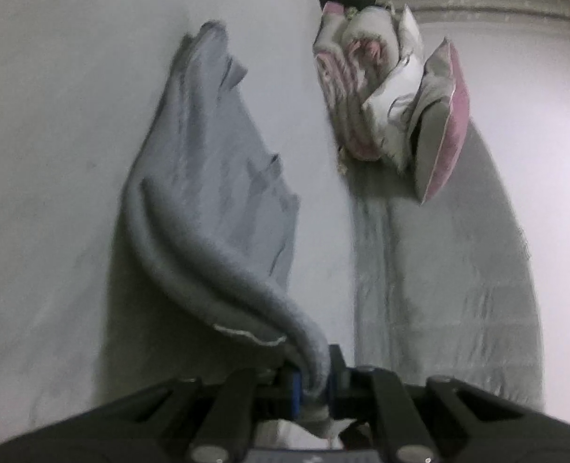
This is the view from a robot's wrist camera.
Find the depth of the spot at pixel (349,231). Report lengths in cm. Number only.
105.8

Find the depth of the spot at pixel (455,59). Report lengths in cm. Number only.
117.2

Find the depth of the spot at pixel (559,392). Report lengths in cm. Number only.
81.3

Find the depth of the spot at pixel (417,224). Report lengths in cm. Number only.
113.7

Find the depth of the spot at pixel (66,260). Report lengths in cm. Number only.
14.1

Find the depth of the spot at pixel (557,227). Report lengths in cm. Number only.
112.7

